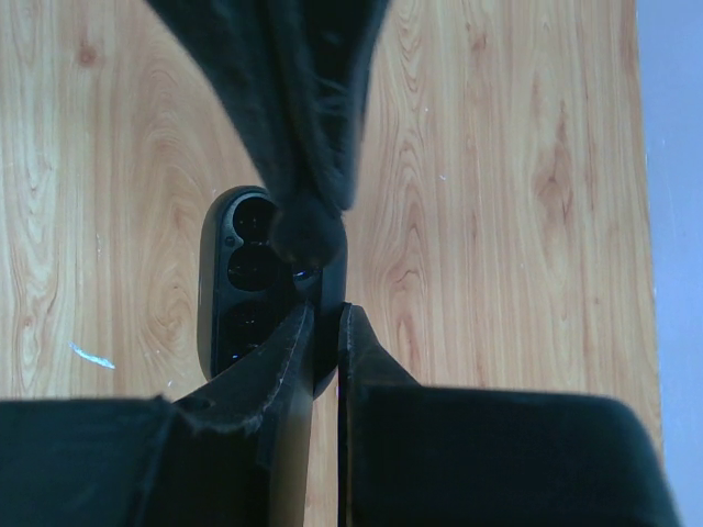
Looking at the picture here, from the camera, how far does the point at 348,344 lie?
4.18 inches

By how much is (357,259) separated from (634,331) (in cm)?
36.1

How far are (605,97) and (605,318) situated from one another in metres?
0.25

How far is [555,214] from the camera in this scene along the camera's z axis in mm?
502

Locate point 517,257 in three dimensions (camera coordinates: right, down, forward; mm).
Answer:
(168, -6, 479)

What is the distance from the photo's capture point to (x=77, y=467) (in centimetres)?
3.1

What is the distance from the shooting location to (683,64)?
0.53 metres

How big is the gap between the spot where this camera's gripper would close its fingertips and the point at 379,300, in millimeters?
265

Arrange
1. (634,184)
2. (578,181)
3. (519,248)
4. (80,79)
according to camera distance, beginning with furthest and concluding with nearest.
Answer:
1. (634,184)
2. (578,181)
3. (519,248)
4. (80,79)

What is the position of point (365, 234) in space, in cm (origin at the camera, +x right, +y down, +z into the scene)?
(1.2, -2.5, 40.8)

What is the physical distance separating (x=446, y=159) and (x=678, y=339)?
1.159 ft

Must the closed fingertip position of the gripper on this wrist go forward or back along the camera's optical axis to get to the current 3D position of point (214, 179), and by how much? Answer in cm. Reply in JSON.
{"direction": "forward", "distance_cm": 20.7}

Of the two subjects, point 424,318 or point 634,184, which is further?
point 634,184

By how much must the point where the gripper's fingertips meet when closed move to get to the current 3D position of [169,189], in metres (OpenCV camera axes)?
(-0.124, -0.072, 0.193)

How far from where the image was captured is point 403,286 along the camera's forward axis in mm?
423

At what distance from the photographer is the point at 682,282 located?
537mm

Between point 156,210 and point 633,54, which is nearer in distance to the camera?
point 156,210

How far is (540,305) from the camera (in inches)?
19.27

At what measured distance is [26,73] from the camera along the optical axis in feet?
1.00

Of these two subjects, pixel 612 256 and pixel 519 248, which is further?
pixel 612 256

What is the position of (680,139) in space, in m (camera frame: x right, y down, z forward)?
(0.370, -0.139, 0.533)

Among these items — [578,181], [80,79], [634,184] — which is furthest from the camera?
[634,184]

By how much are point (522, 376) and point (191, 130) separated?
1.255ft

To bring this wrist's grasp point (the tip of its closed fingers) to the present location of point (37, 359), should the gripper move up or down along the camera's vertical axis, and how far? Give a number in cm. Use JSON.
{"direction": "down", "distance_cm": 4.6}

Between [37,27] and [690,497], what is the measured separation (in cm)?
76.6

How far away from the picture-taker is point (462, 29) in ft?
1.51

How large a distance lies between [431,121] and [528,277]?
186mm
